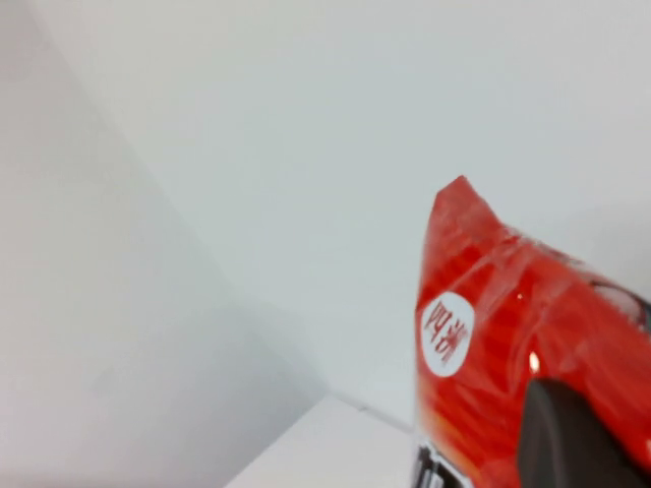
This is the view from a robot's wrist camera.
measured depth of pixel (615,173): 341 millimetres
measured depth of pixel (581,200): 371 millimetres
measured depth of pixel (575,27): 310 millimetres
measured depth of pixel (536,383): 111 millimetres
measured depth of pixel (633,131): 317 millimetres
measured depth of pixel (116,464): 1214 millimetres
